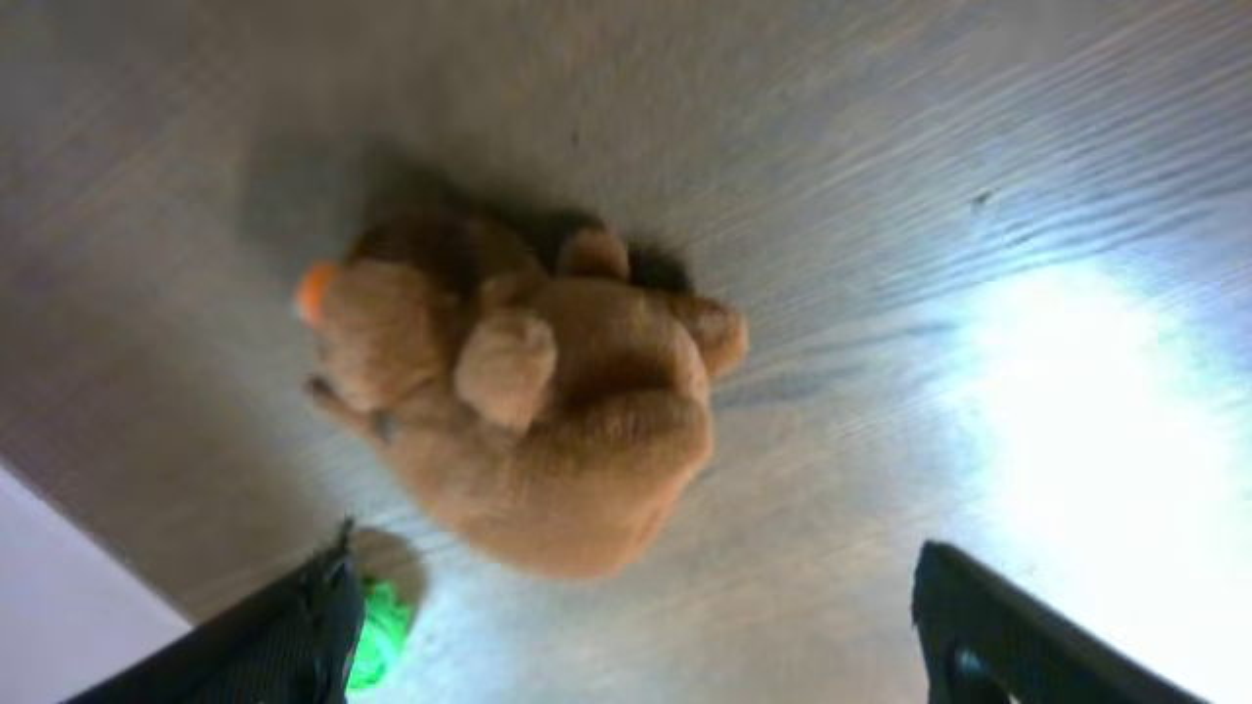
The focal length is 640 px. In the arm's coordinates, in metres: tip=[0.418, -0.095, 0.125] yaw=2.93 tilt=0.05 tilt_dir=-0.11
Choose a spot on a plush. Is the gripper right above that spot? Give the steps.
Plush: pixel (529, 409)
Spot straight below the gripper: (634, 373)
Error right in the picture: about -0.025 m
Error up in the picture: about -0.004 m
Picture right, in the arm's axes = (cos(yaw), sin(yaw)) = (cos(2.93), sin(2.93)) = (-0.978, 0.210)
Picture up, in the arm's axes = (-sin(yaw), cos(yaw)) = (-0.210, -0.978)
Move = error right * picture right + error up * picture up = -0.025 * (-0.978, 0.210) + (-0.004) * (-0.210, -0.978) = (0.025, -0.001) m
New position = tip + move = (0.418, -0.095) + (0.025, -0.001) = (0.443, -0.096) m
Length of the move = sqrt(0.025^2 + (-0.001)^2) = 0.025 m
Lined up (within 0.02 m)? 0.025 >= 0.02, so no
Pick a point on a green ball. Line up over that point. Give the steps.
Green ball: pixel (382, 630)
Spot straight below the gripper: (634, 373)
Error right in the picture: about -0.107 m
Error up in the picture: about -0.149 m
Picture right, in the arm's axes = (cos(yaw), sin(yaw)) = (cos(2.93), sin(2.93)) = (-0.978, 0.210)
Picture up, in the arm's axes = (-sin(yaw), cos(yaw)) = (-0.210, -0.978)
Move = error right * picture right + error up * picture up = -0.107 * (-0.978, 0.210) + (-0.149) * (-0.210, -0.978) = (0.136, 0.123) m
New position = tip + move = (0.418, -0.095) + (0.136, 0.123) = (0.554, 0.028) m
Length of the move = sqrt(0.136^2 + 0.123^2) = 0.183 m
Already lined up (within 0.02 m)? 0.183 >= 0.02, so no
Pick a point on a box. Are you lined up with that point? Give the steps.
Box: pixel (57, 585)
Spot straight below the gripper: (634, 373)
Error right in the picture: about -0.269 m
Error up in the picture: about -0.150 m
Picture right, in the arm's axes = (cos(yaw), sin(yaw)) = (cos(2.93), sin(2.93)) = (-0.978, 0.210)
Picture up, in the arm's axes = (-sin(yaw), cos(yaw)) = (-0.210, -0.978)
Move = error right * picture right + error up * picture up = -0.269 * (-0.978, 0.210) + (-0.150) * (-0.210, -0.978) = (0.295, 0.090) m
New position = tip + move = (0.418, -0.095) + (0.295, 0.090) = (0.713, -0.005) m
Length of the move = sqrt(0.295^2 + 0.090^2) = 0.308 m
Lined up (within 0.02 m)? 0.308 >= 0.02, so no
